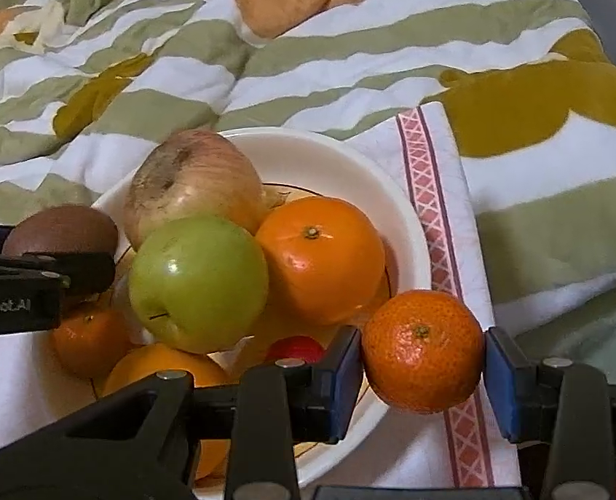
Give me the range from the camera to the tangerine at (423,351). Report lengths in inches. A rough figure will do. 5 in.
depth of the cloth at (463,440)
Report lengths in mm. 201 mm.
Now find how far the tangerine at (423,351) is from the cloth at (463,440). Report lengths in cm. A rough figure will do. 10 cm.
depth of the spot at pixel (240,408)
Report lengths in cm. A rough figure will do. 9 cm.
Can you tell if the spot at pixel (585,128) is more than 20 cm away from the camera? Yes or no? Yes.
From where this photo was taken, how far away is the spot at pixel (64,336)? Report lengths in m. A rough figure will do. 0.24 m.
